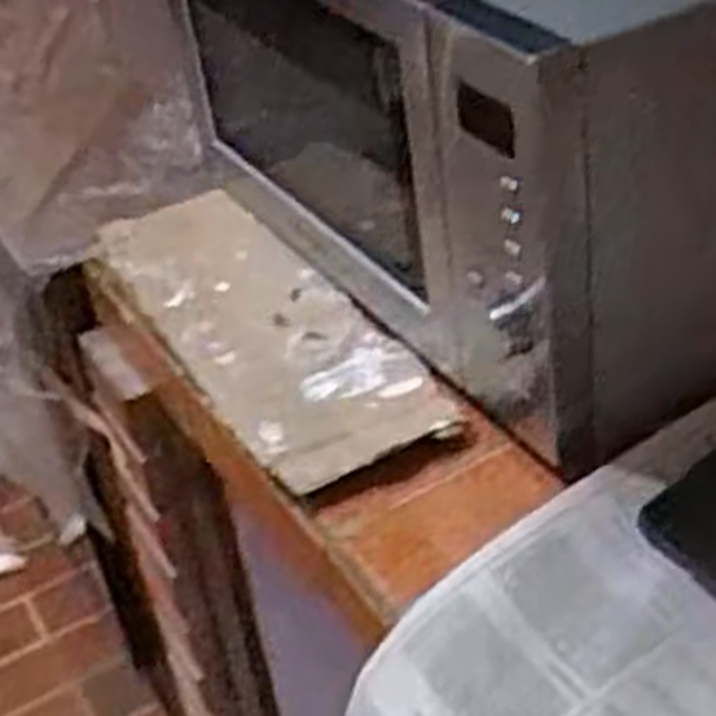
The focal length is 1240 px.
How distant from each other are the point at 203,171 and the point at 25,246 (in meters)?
0.160

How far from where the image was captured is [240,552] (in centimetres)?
102.5

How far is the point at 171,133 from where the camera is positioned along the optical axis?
1.109 m

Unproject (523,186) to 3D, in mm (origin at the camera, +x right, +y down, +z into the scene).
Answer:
(85, -88, 627)

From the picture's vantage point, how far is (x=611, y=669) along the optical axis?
2.004 feet

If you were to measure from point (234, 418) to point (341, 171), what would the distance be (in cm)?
32.8

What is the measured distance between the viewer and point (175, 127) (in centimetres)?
110.0

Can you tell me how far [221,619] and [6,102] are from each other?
56.5cm

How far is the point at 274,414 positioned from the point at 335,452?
6.7 centimetres

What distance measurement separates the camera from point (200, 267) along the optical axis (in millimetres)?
963

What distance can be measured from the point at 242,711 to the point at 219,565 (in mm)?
209

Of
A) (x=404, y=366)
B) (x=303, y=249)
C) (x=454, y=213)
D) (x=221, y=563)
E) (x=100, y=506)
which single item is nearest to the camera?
(x=454, y=213)

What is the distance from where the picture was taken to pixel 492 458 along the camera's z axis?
760 millimetres

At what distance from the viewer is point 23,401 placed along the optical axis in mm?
1212

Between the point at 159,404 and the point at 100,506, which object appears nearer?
the point at 159,404

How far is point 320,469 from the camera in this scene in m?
0.748

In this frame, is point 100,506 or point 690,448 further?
point 100,506

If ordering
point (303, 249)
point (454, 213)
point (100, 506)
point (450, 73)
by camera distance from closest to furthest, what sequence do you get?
1. point (450, 73)
2. point (454, 213)
3. point (303, 249)
4. point (100, 506)

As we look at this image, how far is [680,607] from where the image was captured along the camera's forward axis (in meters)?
0.634

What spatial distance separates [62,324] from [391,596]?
48.8 centimetres

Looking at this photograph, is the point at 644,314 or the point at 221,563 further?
the point at 221,563

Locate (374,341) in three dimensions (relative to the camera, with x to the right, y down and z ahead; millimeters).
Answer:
(11, -11, 844)

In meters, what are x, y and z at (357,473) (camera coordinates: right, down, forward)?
(0.000, 0.068, 0.741)
